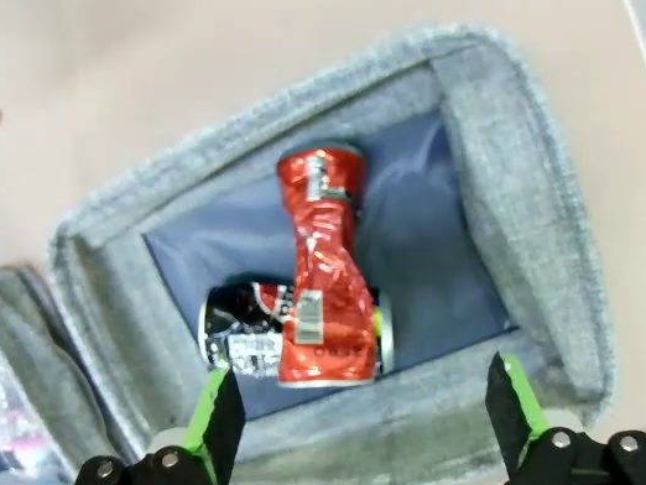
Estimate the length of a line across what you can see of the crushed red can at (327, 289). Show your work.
Physical size ≈ 12.2 cm
Edge pixels: (326, 142), (328, 385)
Apparent size = √((328 - 326)² + (385 - 142)²) = 243 px
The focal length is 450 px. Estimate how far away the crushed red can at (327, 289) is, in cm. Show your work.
Depth = focal length · physical size / apparent size = 450 · 12.2 / 243 = 22.6 cm
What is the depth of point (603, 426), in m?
0.318
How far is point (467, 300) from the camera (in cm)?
28.7
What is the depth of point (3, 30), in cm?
25.1
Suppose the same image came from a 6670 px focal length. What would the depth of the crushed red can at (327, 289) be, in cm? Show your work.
Depth = focal length · physical size / apparent size = 6670 · 12.2 / 243 = 334.9 cm
